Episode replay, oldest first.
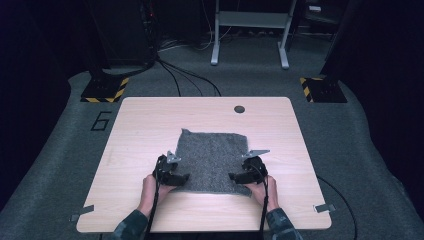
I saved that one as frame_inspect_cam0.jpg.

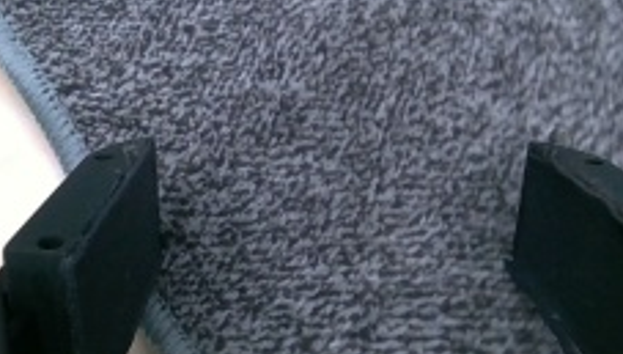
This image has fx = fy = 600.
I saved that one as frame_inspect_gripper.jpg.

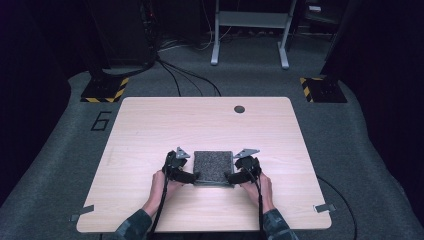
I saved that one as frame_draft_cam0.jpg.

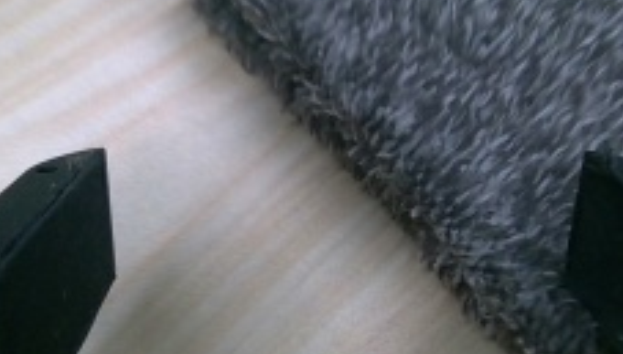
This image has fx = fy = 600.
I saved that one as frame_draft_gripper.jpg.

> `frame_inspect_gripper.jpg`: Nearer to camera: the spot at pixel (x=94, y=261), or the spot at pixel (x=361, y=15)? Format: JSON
{"result": "spot at pixel (x=94, y=261)"}
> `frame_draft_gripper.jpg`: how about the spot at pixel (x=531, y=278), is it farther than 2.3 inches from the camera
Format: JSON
{"result": true}
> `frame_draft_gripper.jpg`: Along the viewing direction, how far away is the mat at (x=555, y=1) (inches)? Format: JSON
{"result_in": 4.8}
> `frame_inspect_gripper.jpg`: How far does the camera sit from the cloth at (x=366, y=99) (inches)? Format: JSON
{"result_in": 4.3}
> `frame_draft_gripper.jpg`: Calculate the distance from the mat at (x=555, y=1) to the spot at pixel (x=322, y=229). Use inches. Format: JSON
{"result_in": 2.6}
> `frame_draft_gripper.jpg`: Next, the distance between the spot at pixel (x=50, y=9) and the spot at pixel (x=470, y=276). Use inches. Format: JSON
{"result_in": 4.2}
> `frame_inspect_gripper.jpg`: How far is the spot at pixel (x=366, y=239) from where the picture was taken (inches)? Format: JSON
{"result_in": 3.9}
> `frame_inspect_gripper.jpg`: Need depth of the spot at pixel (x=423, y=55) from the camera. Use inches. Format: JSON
{"result_in": 4.6}
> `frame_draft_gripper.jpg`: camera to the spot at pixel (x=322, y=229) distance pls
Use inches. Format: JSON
{"result_in": 4.6}
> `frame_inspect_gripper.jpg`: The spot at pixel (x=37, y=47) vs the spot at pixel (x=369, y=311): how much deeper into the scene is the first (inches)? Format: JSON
{"result_in": 1.0}
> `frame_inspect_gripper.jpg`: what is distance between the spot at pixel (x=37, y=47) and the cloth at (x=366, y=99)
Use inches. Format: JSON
{"result_in": 2.7}
